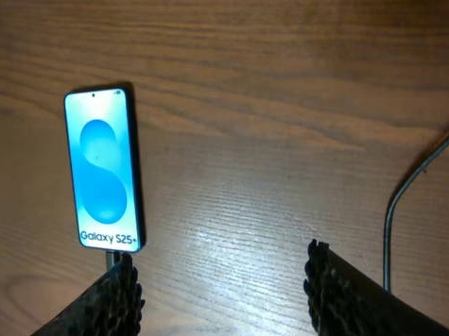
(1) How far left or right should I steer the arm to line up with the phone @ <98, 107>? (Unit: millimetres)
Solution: 107 mm left.
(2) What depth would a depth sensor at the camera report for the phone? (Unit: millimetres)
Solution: 285 mm.
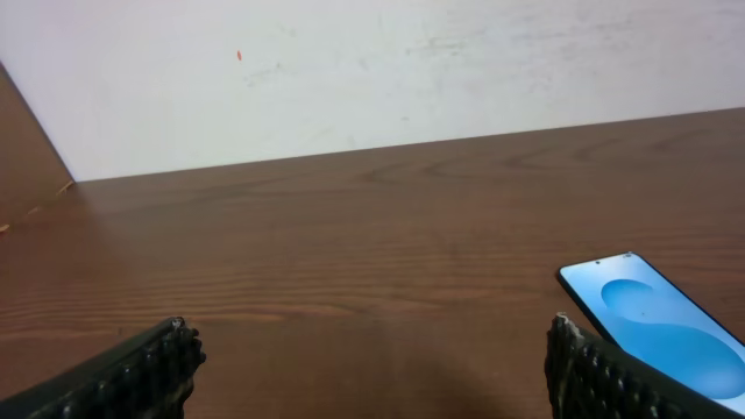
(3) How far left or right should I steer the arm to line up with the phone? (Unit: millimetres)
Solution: 197 mm right.
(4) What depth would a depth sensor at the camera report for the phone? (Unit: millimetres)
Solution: 274 mm.
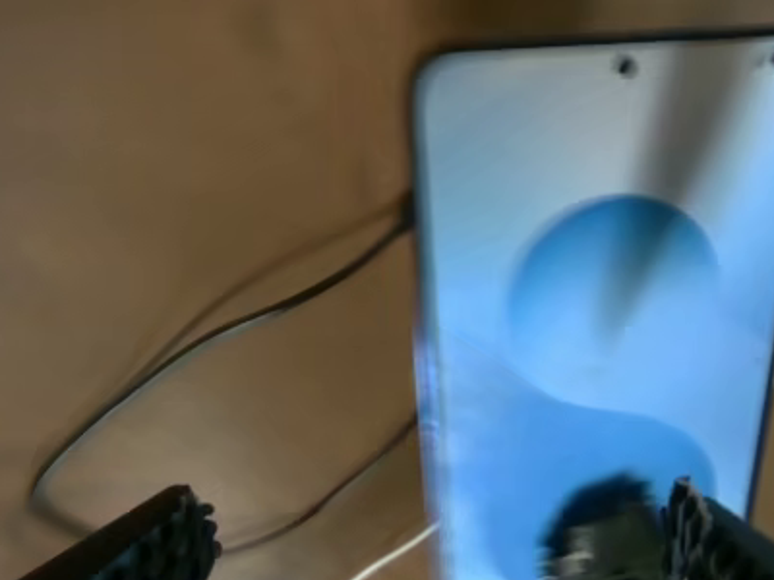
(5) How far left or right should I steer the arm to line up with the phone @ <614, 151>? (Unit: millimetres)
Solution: 30 mm right.
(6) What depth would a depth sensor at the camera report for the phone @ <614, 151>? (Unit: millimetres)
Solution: 109 mm.
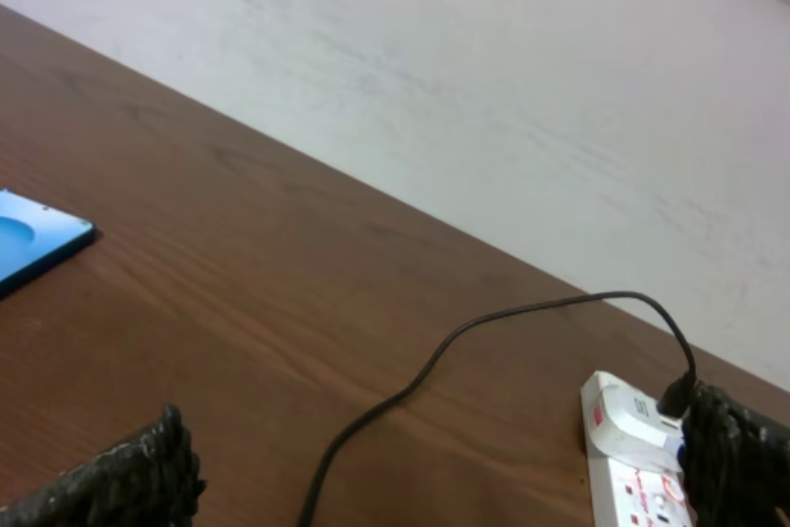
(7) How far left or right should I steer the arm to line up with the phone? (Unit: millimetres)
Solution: 267 mm left.
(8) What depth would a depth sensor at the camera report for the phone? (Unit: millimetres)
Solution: 313 mm.
